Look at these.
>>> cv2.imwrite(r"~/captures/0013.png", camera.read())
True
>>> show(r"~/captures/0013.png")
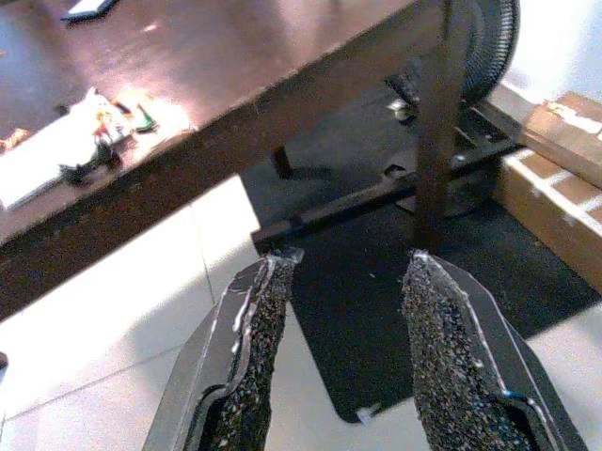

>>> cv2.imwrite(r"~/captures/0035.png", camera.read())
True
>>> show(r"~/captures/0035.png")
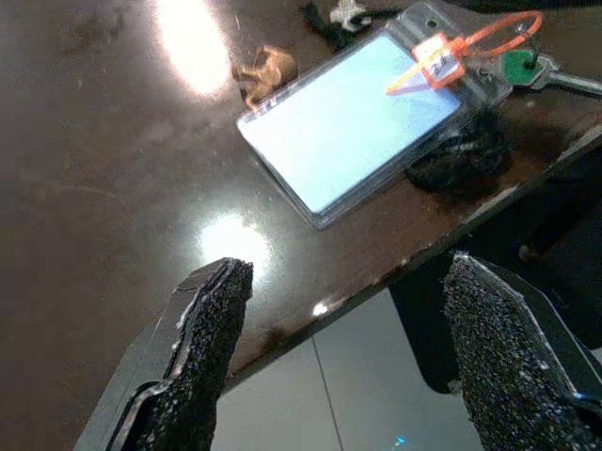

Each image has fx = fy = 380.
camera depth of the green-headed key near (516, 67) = 17.7 centimeters
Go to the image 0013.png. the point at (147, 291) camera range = 106.6 centimeters
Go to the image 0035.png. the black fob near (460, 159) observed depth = 16.1 centimeters
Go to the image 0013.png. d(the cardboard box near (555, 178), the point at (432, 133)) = 44.6 centimeters
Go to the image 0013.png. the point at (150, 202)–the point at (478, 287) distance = 31.1 centimeters
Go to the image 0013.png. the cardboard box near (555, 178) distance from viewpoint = 87.1 centimeters
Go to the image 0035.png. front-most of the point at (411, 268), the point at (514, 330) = The point at (514, 330)
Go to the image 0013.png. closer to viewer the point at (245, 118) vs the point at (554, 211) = The point at (245, 118)
